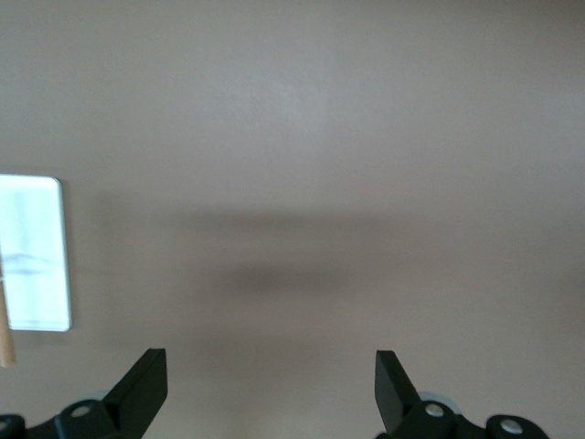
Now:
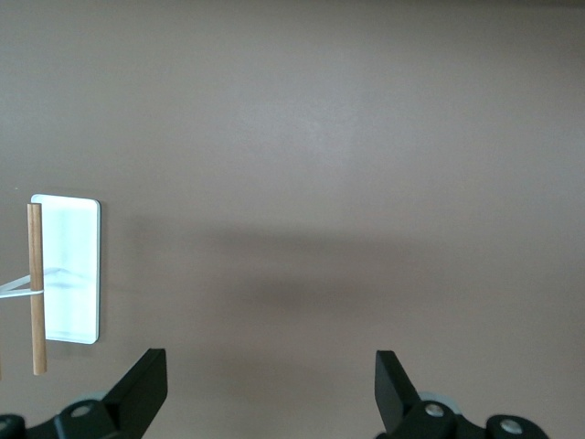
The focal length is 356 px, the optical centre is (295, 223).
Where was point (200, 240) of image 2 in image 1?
[173, 216]
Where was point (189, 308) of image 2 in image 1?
[166, 287]
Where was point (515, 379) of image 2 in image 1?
[494, 336]
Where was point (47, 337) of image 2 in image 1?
[14, 326]
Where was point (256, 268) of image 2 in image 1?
[234, 242]
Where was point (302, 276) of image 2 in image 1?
[282, 248]
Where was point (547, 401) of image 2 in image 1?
[523, 354]
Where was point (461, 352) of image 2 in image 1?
[442, 314]
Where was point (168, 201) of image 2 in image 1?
[135, 176]
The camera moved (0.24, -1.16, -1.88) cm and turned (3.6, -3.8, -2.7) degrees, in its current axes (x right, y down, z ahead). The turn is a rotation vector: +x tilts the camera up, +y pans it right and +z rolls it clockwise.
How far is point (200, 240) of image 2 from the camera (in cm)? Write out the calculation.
In image 1: (173, 216)
Lens distortion: small
Corrected for the turn = (173, 216) rotated by (-3.6, 3.8, 2.7) degrees = (199, 233)
Disparity in y = 233 - 240 = -7 px, too small to triangulate
Depth ≈ 55.9 cm
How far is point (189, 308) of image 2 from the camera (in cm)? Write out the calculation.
In image 1: (166, 287)
Lens distortion: small
Corrected for the turn = (166, 287) rotated by (-3.6, 3.8, 2.7) degrees = (187, 303)
Disparity in y = 303 - 308 = -5 px, too small to triangulate
Depth ≈ 57.6 cm
